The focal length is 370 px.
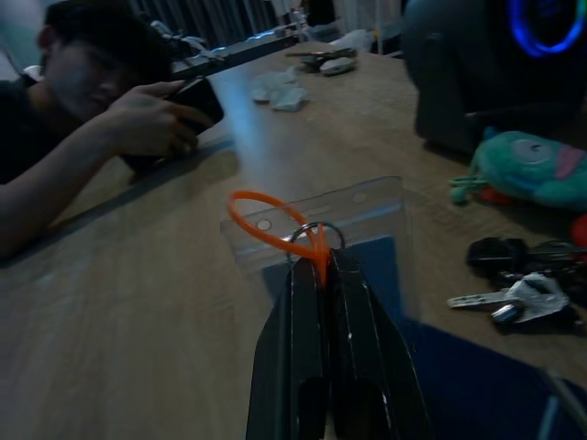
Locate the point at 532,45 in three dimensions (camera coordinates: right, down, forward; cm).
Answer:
(18.3, -13.5, 28.0)

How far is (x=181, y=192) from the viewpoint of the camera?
1.495 ft

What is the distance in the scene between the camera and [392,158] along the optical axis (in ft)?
1.263

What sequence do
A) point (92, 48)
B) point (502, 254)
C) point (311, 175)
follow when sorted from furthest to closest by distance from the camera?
1. point (92, 48)
2. point (311, 175)
3. point (502, 254)

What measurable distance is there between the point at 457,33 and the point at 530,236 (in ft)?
0.532

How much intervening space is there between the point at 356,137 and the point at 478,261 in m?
0.257

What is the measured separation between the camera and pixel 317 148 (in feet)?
1.485

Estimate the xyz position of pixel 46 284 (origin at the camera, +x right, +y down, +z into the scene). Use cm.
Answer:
(-24.5, 6.2, 36.8)

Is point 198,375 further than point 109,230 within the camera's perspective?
No

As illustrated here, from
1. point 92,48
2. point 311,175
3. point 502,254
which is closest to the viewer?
point 502,254

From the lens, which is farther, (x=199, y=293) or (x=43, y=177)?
(x=43, y=177)

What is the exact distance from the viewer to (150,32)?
2.185ft

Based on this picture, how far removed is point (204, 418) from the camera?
206 mm

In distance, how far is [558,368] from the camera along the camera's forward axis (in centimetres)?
17.4

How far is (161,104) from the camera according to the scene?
1.612 feet

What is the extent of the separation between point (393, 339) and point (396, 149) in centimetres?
35.1

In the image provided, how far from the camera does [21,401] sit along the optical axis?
25.3 cm

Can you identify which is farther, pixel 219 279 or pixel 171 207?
pixel 171 207

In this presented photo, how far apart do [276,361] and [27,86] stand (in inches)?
31.07

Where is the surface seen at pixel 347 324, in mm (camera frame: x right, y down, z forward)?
(11, 20, 73)

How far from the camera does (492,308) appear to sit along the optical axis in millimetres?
210

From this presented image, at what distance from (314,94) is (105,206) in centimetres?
37.2

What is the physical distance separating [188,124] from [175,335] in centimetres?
35.2
